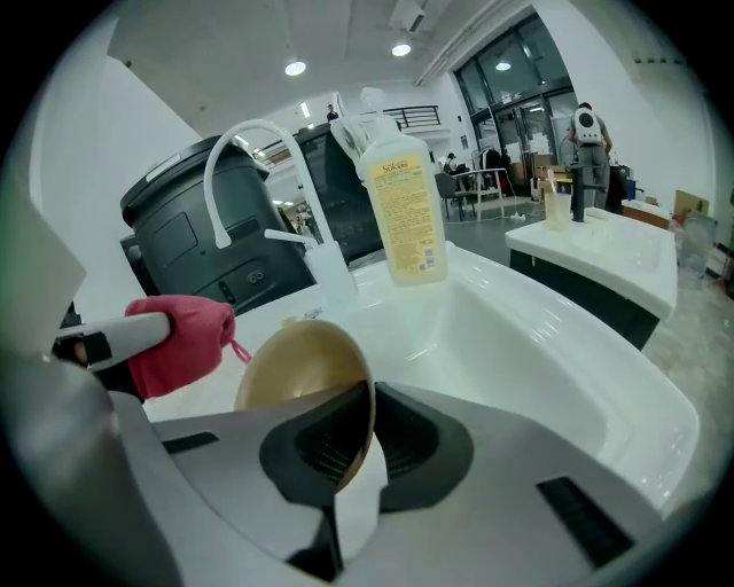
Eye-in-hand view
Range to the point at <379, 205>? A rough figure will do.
231 mm.
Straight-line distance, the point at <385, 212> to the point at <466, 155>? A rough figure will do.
6611 mm.
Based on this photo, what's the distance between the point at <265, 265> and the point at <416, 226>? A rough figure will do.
531 mm.
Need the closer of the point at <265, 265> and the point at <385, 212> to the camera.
The point at <385, 212>.
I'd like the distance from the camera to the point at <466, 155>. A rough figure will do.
4176 mm.
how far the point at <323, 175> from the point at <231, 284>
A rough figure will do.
573 mm.
